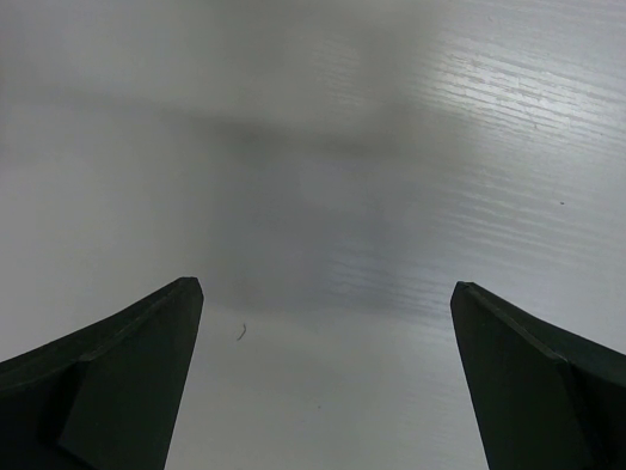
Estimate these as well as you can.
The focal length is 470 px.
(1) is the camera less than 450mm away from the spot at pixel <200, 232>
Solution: Yep.
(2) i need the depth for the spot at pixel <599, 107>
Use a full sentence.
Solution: The range from the camera to the spot at pixel <599, 107> is 180mm.
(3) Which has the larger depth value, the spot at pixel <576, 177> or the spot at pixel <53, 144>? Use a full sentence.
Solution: Measured from the camera, the farther of the spot at pixel <576, 177> and the spot at pixel <53, 144> is the spot at pixel <53, 144>.
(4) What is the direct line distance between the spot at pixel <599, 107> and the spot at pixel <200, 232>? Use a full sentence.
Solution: distance from the spot at pixel <599, 107> to the spot at pixel <200, 232> is roughly 181mm
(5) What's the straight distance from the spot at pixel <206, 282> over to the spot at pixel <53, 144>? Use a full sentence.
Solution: The estimated distance from the spot at pixel <53, 144> to the spot at pixel <206, 282> is 98mm.
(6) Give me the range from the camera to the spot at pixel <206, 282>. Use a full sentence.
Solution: The estimated depth of the spot at pixel <206, 282> from the camera is 236mm.
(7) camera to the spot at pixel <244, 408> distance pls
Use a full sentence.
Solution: The spot at pixel <244, 408> appears at a camera distance of 257mm.
